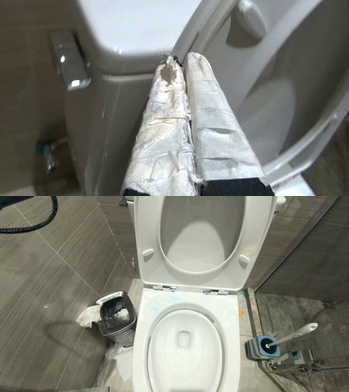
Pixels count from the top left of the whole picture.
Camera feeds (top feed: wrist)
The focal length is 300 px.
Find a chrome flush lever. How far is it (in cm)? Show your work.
Position in the image: (70, 61)
Edges: (56, 63), (80, 54)
Size in the image = sqrt((80 - 56)^2 + (63 - 54)^2) = 26 px
True size ≈ 2.6 cm
Distance from the camera = focal length * true size / size in the image = 300 * 2.6 / 26 = 30.0 cm
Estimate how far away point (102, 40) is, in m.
0.26
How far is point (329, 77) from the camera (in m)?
0.41
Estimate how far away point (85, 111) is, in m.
0.36
